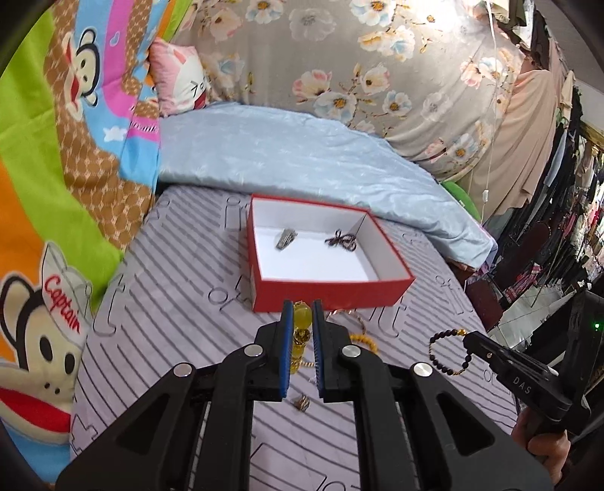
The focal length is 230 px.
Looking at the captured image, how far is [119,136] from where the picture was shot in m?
0.336

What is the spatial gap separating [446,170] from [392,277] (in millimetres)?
1217

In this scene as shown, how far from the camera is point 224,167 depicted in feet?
1.554

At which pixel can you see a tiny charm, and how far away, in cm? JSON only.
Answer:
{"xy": [302, 403], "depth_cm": 20.5}

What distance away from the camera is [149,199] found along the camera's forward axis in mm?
387

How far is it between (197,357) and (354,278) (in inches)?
10.58

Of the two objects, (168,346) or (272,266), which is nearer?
(168,346)

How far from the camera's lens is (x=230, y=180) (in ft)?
1.486

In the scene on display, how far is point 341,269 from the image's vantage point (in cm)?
38.7

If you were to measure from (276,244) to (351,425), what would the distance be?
0.297m

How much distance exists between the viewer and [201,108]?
0.886 meters

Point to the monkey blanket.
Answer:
[45, 212]

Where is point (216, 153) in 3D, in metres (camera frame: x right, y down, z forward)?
(-0.211, -0.226, 0.515)

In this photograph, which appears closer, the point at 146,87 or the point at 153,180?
the point at 153,180

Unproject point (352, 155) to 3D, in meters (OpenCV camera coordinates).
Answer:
(0.199, -0.356, 0.862)

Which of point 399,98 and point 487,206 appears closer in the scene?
point 399,98

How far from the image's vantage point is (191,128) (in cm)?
62.6

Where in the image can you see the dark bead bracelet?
(449, 353)

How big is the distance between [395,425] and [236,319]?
0.829 ft

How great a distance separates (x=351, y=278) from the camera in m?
0.376
